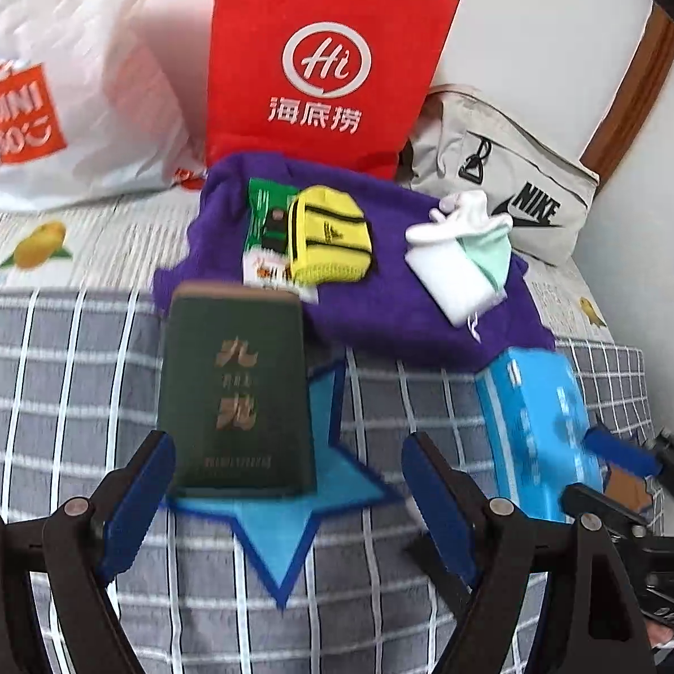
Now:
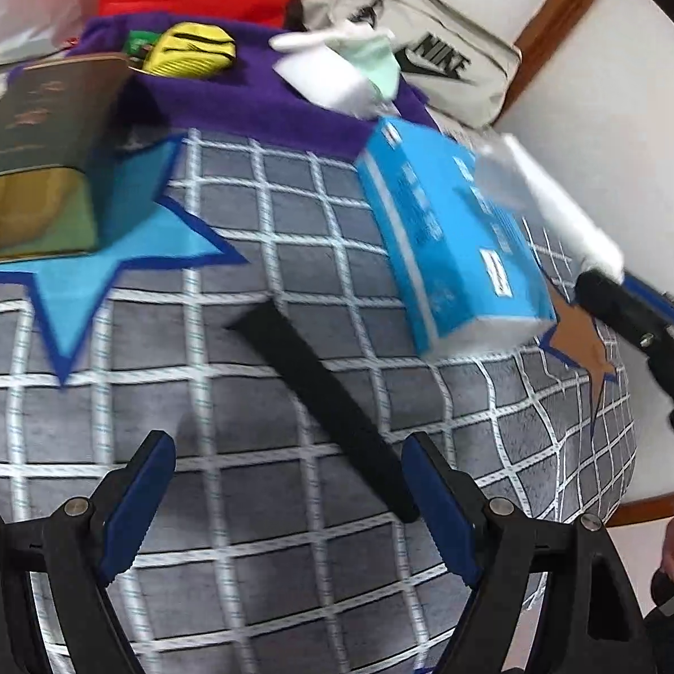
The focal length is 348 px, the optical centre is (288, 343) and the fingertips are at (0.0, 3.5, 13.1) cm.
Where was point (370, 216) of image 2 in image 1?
[484, 430]
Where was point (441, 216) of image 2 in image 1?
[543, 464]
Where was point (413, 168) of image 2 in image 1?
[528, 414]
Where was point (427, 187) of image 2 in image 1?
[535, 433]
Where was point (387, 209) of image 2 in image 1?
[500, 434]
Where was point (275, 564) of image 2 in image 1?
out of view
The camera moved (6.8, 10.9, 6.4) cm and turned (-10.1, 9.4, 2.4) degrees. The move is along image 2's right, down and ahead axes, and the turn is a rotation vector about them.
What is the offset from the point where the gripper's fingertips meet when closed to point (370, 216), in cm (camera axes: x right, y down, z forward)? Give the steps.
In image 1: (484, 430)
Lens distortion: too large to triangulate
Estimated depth: about 22.5 cm
Right of the camera: about 5.7 cm
Down from the camera: about -8.9 cm
From the fingertips = (right, down, depth) - fingertips = (5.7, -8.9, 22.5) - (0.0, 3.5, 13.1) = (5.7, -12.4, 9.4) cm
Would closing now pinch that exact spot? no
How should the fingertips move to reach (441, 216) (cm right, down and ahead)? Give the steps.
In image 1: (543, 464)
Lens distortion: too large to triangulate
Estimated depth: about 16.2 cm
Right of the camera: about 8.1 cm
Down from the camera: about -6.8 cm
From the fingertips = (right, down, depth) - fingertips = (8.1, -6.8, 16.2) - (0.0, 3.5, 13.1) = (8.1, -10.3, 3.1) cm
Would closing now pinch that exact spot? no
